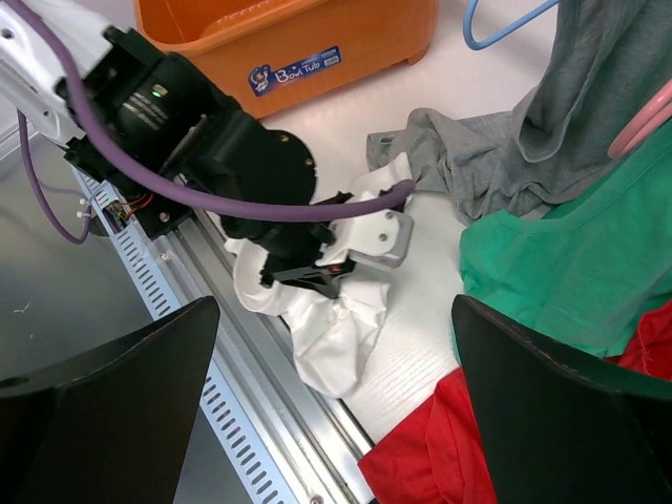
From the camera's view, does the red garment at (431, 461) sit to the right or to the left of the bin at (274, 55)? -> right
So in this frame, is the gripper off to the left or the right of the green garment at (578, 273)? -> left
Thinking about the bin at (274, 55), would the green garment at (578, 273) need to go farther away from the camera or closer to the camera to end up in the same spot? -> farther
Using the red garment at (431, 461) as the baseline, is the green garment at (578, 273) closer to the camera or farther from it? -> closer
Image-space vertical direction needed to move the red garment at (431, 461) onto the bin at (274, 55): up or down? -> up
With respect to the picture, does the green garment at (578, 273) head down or up to reach the bin at (274, 55)? -> up
